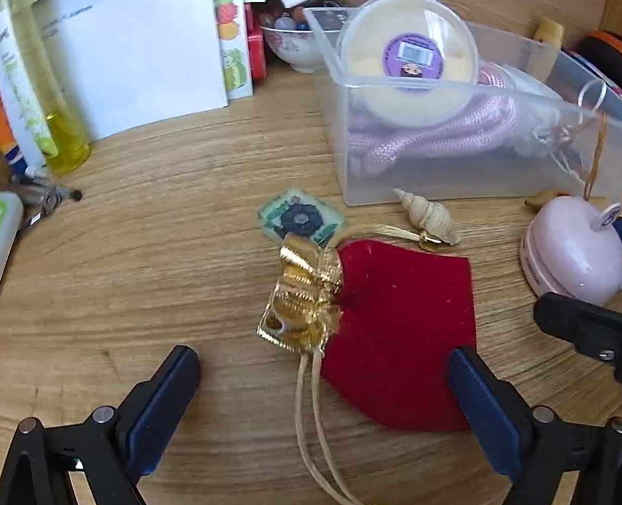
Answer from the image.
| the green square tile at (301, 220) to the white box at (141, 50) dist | 7.5 inches. |
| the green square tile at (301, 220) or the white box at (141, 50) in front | The green square tile. |
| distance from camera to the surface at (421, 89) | 4.0 inches. |
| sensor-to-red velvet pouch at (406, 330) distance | 4.4 inches. |
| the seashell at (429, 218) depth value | 5.5 inches. |
